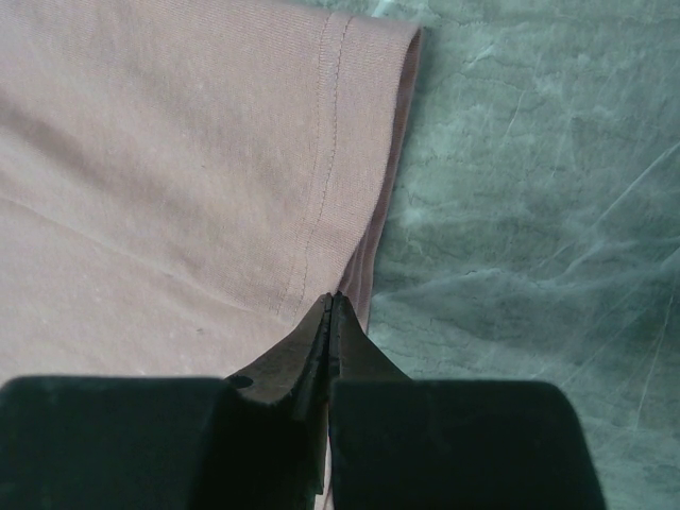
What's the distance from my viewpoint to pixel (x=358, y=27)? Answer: That's 0.128 metres.
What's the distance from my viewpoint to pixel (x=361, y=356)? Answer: That's 0.090 metres.
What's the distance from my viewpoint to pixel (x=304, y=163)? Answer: That's 0.153 metres.
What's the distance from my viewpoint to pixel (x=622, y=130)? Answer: That's 0.122 metres.
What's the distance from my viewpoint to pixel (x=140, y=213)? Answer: That's 0.179 metres.
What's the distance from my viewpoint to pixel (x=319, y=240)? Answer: That's 0.161 metres.
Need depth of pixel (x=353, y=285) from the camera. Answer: Close to 0.162 metres.
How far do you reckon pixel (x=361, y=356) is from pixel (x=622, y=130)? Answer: Straight line: 0.102 metres.
